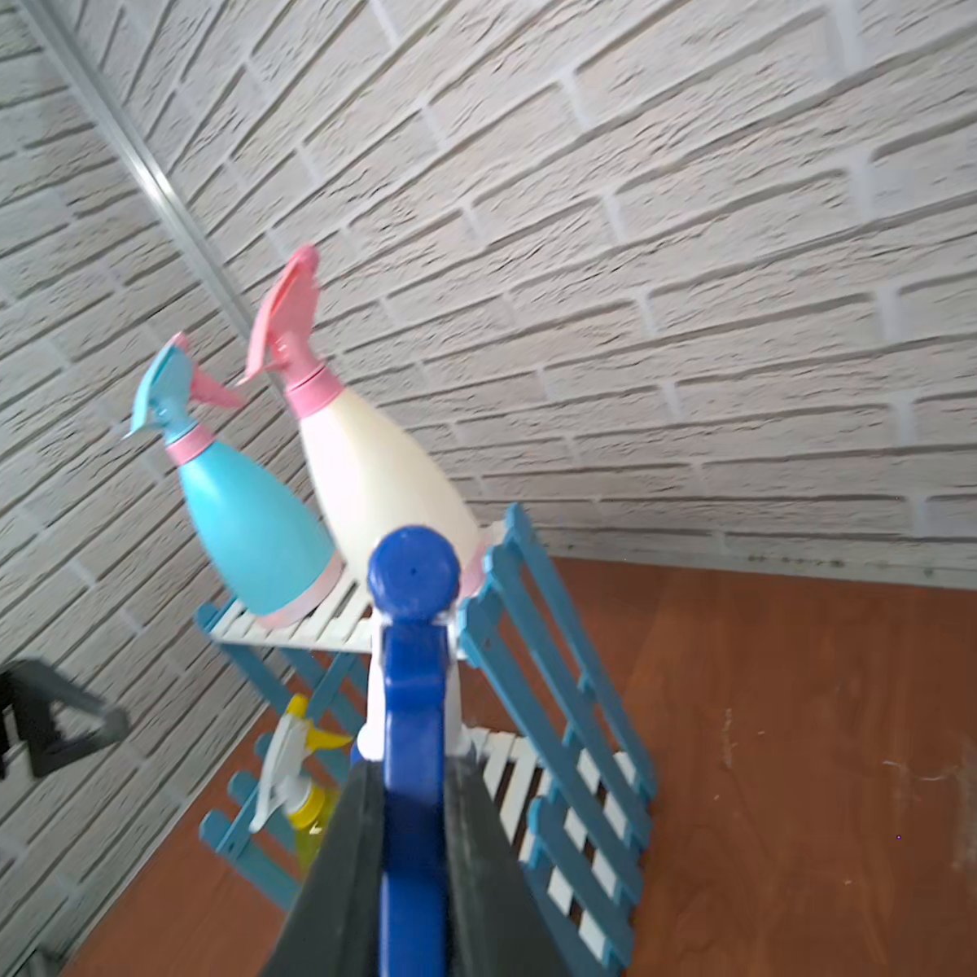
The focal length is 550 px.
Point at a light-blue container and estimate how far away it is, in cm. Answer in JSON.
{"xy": [269, 547], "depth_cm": 41.0}
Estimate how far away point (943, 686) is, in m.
0.43
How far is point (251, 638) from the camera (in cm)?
45.3
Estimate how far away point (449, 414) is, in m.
0.75
